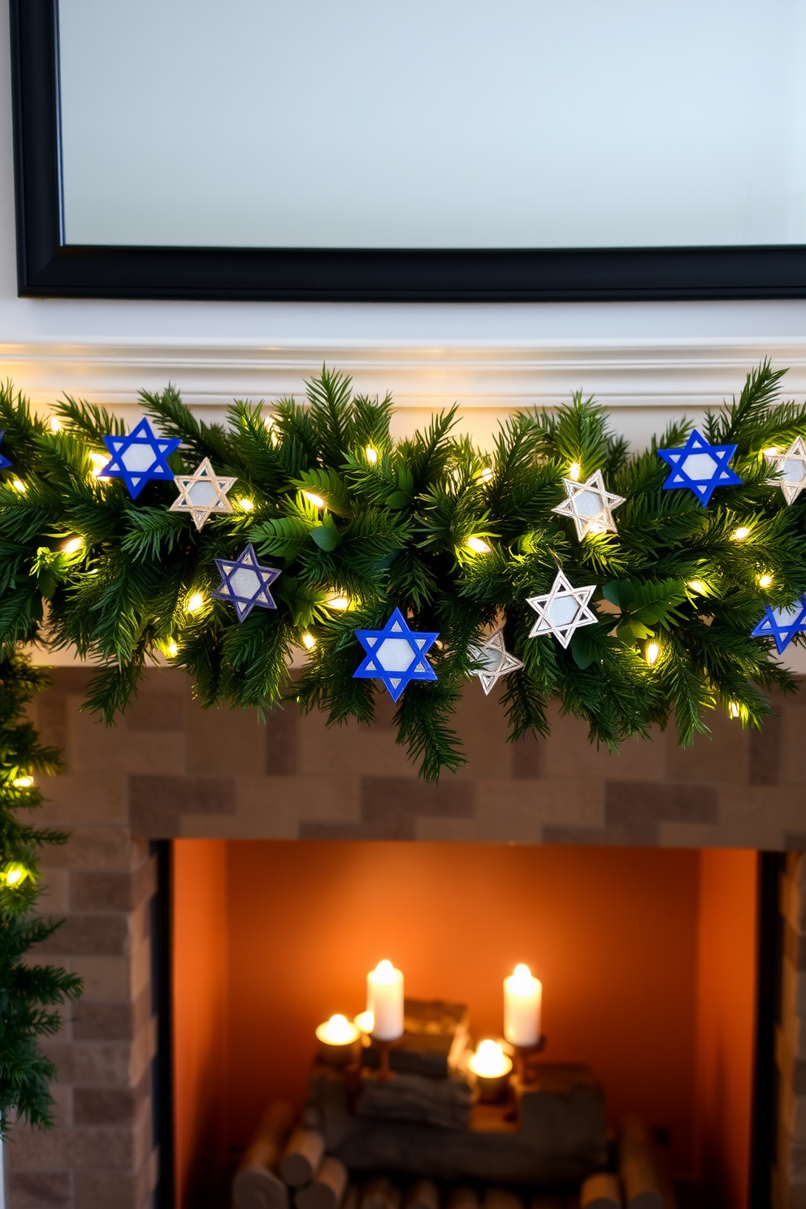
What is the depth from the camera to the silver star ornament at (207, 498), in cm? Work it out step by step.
Edge pixels: (174, 474), (227, 513)
True span across the view ≈ 5.6 cm
Span in the image = sqrt((227 - 174)^2 + (513 - 474)^2) = 66 px
Focal length ≈ 890 px
Distance = focal length * true span / span in the image = 890 * 5.6 / 66 = 75.5 cm
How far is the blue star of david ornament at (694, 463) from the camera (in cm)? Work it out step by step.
Edge pixels: (663, 483), (742, 483)
True span across the view ≈ 6.7 cm
Span in the image = 742 - 663 = 79 px
Distance = focal length * true span / span in the image = 890 * 6.7 / 79 = 75.5 cm
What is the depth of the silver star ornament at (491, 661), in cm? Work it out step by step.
Edge pixels: (470, 644), (494, 684)
True span across the view ≈ 4.0 cm
Span in the image = sqrt((494 - 470)^2 + (684 - 644)^2) = 47 px
Distance = focal length * true span / span in the image = 890 * 4.0 / 47 = 75.7 cm
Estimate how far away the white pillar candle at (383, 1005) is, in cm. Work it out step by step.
Edge pixels: (385, 959), (384, 1040)
True span across the view ≈ 12.8 cm
Span in the image = sqrt((385 - 384)^2 + (1040 - 959)^2) = 81 px
Distance = focal length * true span / span in the image = 890 * 12.8 / 81 = 140.6 cm
